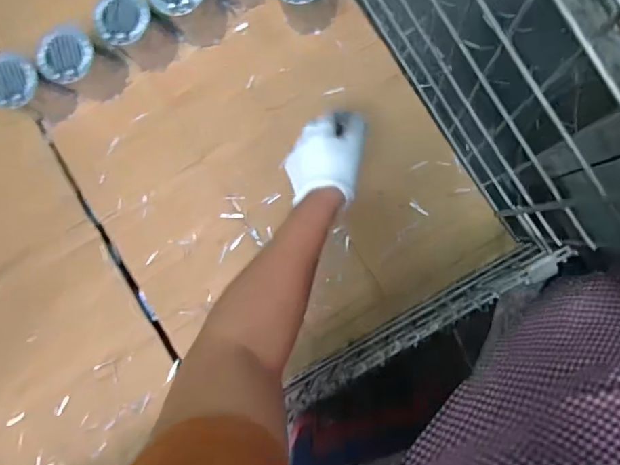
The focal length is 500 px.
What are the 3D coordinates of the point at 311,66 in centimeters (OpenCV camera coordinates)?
(0.3, -27.8, 83.2)

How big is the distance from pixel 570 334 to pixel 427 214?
0.316 m

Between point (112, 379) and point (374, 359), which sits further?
point (112, 379)

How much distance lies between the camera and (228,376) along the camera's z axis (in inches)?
14.37

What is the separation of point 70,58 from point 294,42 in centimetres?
34.4

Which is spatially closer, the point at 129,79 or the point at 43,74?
the point at 43,74

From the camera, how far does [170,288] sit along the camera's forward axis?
0.876 meters

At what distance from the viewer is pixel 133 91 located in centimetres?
86.1

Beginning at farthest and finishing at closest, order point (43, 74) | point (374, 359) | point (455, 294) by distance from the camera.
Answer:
point (43, 74), point (455, 294), point (374, 359)

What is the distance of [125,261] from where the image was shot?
2.890 ft

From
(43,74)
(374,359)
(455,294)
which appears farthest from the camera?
(43,74)

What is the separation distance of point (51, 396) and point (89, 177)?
0.383 metres

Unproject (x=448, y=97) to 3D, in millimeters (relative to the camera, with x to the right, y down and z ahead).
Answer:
(281, -274, 995)

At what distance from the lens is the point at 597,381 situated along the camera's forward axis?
460 millimetres

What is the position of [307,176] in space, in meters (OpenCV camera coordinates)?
(-0.002, -0.061, 0.548)

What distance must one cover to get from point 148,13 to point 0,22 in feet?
1.128

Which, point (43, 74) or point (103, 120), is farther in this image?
point (103, 120)

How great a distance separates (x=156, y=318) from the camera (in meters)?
0.874

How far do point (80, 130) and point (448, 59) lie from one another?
70.6cm

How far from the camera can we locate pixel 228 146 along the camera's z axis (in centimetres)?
86.5

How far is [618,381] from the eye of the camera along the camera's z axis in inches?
17.63

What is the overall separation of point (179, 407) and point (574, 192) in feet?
2.450

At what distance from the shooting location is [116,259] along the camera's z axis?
88.8cm
